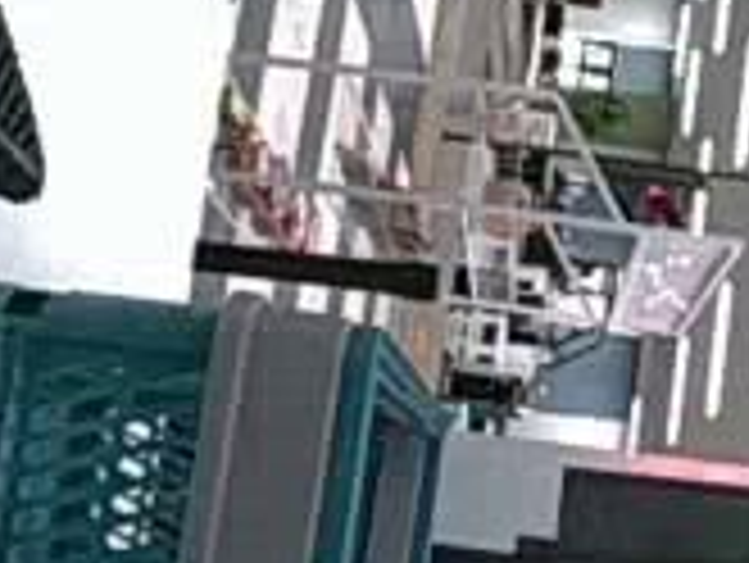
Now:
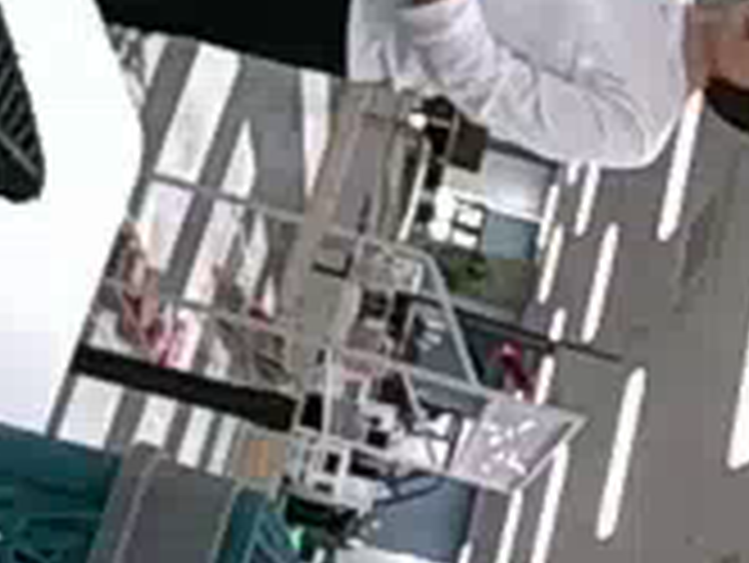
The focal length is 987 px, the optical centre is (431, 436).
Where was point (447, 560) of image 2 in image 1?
[619, 416]
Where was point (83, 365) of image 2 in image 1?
[226, 263]
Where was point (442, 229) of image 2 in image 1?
[571, 75]
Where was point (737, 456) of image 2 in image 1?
out of view
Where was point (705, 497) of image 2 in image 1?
out of view
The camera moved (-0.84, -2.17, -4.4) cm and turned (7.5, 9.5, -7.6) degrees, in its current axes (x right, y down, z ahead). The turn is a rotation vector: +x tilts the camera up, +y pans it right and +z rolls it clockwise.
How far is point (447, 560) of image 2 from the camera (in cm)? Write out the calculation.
Match in image 1: (619, 416)
Lens distortion: small
Without the rotation = (619, 416) rotated by (-7.5, -9.5, 7.6) degrees = (447, 559)
Shift in y = 559 - 560 = -1 px, too small to triangulate
Depth by eye ≈ 703.7 cm
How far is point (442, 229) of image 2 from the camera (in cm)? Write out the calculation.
Match in image 1: (571, 75)
Lens distortion: small
Without the rotation = (571, 75) rotated by (-7.5, -9.5, 7.6) degrees = (440, 229)
Shift in x = 440 - 442 = -2 px, too small to triangulate
Depth by eye ≈ 846.7 cm
